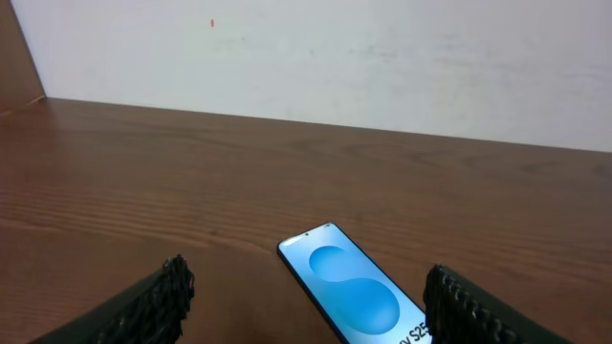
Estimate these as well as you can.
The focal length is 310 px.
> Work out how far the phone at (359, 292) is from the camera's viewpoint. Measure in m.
The picture puts the phone at (359, 292) at a depth of 0.278 meters.
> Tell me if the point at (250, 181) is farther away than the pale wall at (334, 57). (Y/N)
N
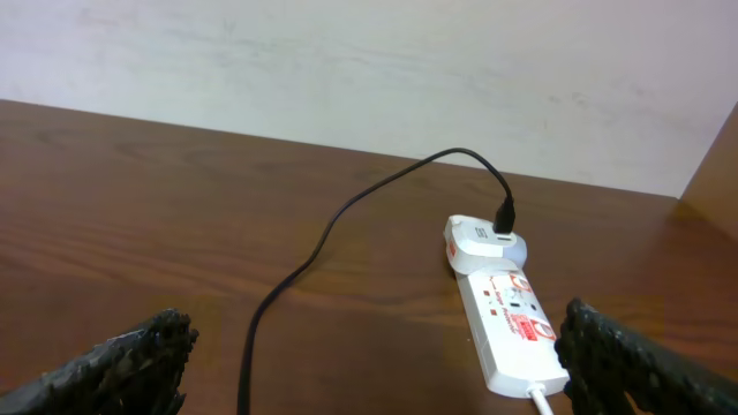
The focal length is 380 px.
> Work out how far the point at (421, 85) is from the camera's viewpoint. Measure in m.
The picture puts the point at (421, 85) at a depth of 0.565 meters.
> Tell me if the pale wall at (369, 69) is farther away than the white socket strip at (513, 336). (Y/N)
Y
